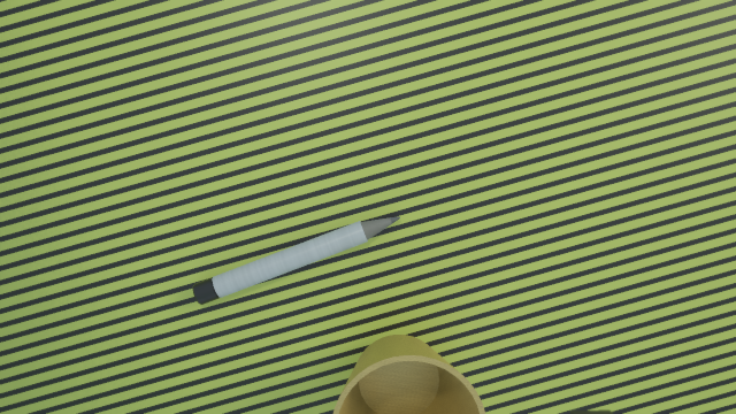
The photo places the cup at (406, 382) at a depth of 16.7 inches.
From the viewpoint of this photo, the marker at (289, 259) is 15.9 inches away.
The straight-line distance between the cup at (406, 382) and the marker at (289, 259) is 4.4 inches.
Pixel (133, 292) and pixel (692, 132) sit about 14.6 inches from each other.
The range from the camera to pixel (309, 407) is 16.8 inches.
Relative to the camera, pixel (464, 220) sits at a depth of 16.5 inches.
